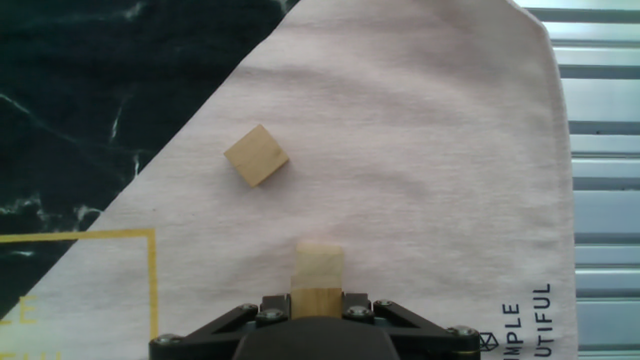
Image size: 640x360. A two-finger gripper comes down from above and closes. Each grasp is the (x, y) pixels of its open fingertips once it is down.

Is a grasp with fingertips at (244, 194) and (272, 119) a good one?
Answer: Yes

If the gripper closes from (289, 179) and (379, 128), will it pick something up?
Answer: No

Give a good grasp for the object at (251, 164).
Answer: [[229, 182], [289, 131]]

